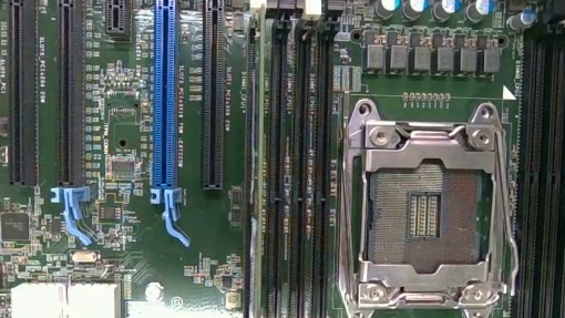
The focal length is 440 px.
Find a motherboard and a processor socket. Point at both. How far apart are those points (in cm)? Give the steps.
Motherboard: pixel (170, 140), depth: about 18.7 cm
Processor socket: pixel (425, 234), depth: about 19.6 cm
Difference in the image plane: about 12.1 cm
Depth difference = 19.6 - 18.7 = 0.9 cm
Total distance = sqrt(difference in the image plane^2 + depth difference^2) = sqrt(12.1^2 + 0.9^2) = 12.1 cm
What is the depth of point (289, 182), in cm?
19.4
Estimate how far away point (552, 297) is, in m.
0.20
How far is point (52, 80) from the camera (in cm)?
18.9
